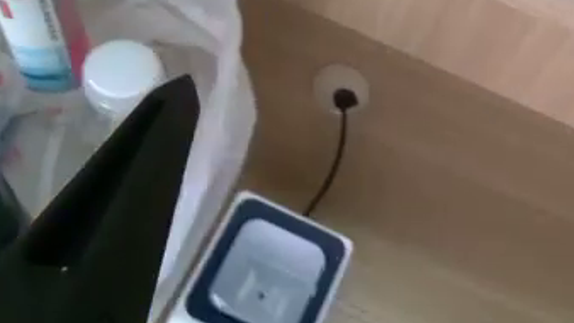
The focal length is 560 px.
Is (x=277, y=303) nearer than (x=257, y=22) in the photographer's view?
Yes

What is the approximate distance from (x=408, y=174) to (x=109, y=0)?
11.61 inches

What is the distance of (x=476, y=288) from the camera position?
471 mm

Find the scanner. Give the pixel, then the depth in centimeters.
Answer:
[258,300], 39.3 centimeters

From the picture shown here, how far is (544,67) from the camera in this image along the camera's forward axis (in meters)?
0.498

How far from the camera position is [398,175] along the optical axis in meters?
0.508

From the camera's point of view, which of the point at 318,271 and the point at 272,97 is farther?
the point at 272,97

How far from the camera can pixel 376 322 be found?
44.7cm

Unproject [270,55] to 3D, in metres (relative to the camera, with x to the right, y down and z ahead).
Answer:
(-0.015, -0.106, 0.547)

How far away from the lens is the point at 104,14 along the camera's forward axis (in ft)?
1.510

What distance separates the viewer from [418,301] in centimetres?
45.9

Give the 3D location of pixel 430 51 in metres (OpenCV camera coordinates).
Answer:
(0.147, -0.112, 0.545)

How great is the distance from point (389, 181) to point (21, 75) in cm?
31.5

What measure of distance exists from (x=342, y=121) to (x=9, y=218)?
0.928ft

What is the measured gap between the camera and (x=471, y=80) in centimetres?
55.4

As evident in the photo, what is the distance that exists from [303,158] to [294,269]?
0.126 m

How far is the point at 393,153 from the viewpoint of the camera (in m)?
0.517

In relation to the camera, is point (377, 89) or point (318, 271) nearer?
point (318, 271)
